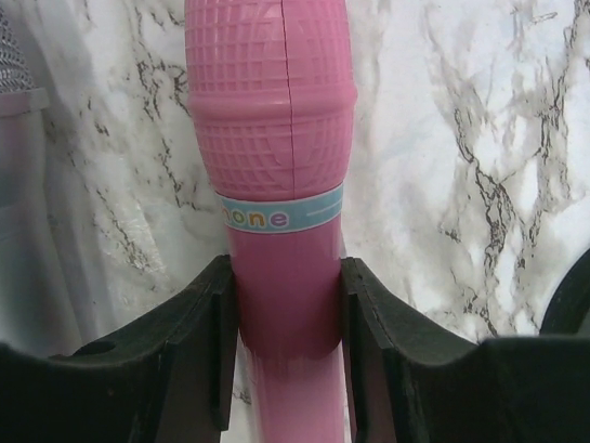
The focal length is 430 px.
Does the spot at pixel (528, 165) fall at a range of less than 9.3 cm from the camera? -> no
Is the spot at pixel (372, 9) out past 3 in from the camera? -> yes
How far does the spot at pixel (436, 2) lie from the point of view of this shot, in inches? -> 5.4 in
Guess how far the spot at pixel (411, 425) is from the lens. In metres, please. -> 0.057 m
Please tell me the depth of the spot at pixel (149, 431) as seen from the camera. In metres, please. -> 0.063 m
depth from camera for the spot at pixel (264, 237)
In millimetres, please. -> 111 mm
